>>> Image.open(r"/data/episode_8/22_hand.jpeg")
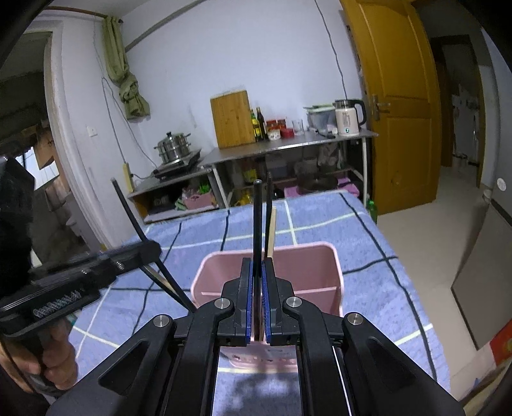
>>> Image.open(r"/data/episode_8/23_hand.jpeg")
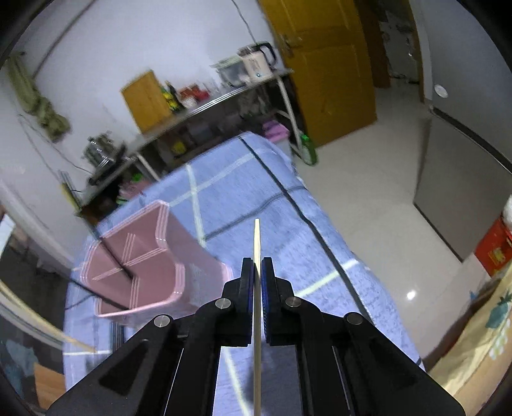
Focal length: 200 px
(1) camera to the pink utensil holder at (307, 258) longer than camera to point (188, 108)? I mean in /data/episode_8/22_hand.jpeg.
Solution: no
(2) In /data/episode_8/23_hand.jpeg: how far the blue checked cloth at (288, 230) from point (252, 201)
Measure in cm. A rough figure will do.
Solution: About 10 cm.
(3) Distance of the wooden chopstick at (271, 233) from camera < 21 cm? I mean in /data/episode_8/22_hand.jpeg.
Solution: yes
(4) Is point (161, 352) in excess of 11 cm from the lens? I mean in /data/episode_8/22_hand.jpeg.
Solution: no
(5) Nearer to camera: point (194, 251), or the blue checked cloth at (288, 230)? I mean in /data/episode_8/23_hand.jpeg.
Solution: Going with point (194, 251).
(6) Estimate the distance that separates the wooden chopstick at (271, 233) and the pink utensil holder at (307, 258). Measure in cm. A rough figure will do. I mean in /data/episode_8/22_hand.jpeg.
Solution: They're about 8 cm apart.
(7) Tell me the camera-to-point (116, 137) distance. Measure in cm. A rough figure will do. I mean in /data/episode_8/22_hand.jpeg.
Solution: Point (116, 137) sits about 118 cm away.
